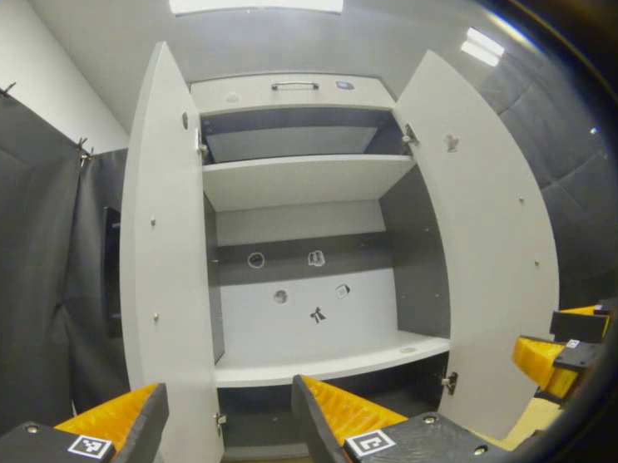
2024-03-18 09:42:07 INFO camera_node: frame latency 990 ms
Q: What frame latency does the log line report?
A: 990 ms
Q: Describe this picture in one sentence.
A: A light-coloured cabinet stands with both doors wide open and its shelves empty, with black and orange gripper fingers in the foreground.
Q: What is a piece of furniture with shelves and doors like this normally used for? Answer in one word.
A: Storage
Q: Between pixel (362, 264) and the open shoe cabinet at (309, 279), what's the distance (centimetres)? Tell me briefly.
A: Around 15 cm.
Q: Estimate the camera's range to the open shoe cabinet at (309, 279). Use centimetres. Tell me briefly.
A: 65 cm or so.
Q: Along the viewing direction, how far away is pixel (107, 395) (centimetres)? Answer in a sentence.
A: It's roughly 48 cm from the lens.
Q: please estimate depth for pixel (215, 211)
Use centimetres. Answer in a sentence.
A: Pixel (215, 211) sits about 65 cm away.
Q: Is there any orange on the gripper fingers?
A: Yes, there is.
